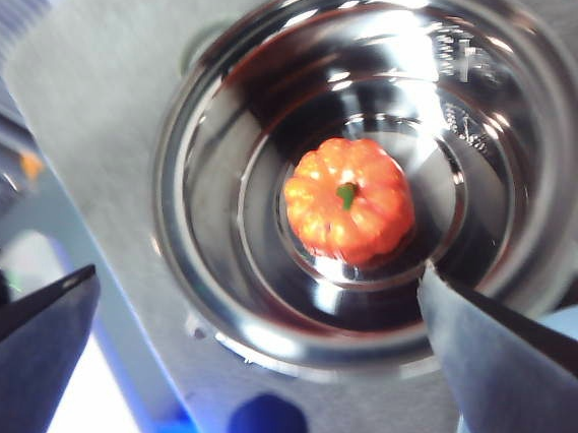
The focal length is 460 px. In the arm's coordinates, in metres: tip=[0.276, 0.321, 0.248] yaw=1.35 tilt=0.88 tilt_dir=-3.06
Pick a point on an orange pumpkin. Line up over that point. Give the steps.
Orange pumpkin: at (349, 200)
Going straight down, the gripper lands at: (365, 360)
Error right in the picture ≈ 0.014 m, after correcting for the viewing angle (in raw pixels, the point is left of the landing spot)
Error up in the picture ≈ 0.074 m
Picture right, in the arm's axes = (cos(yaw), sin(yaw)) = (cos(1.35), sin(1.35)) = (0.219, 0.976)
Picture up, in the arm's axes = (-sin(yaw), cos(yaw)) = (-0.976, 0.219)
Move = error right * picture right + error up * picture up = 0.014 * (0.219, 0.976) + 0.074 * (-0.976, 0.219) = (-0.069, 0.030) m
Target = tip + move = (0.276, 0.321) + (-0.069, 0.030) = (0.207, 0.351) m
Length of the move = sqrt((-0.069)^2 + 0.030^2) = 0.075 m
Lined up before the move (within 0.02 m)? 0.075 >= 0.02, so no
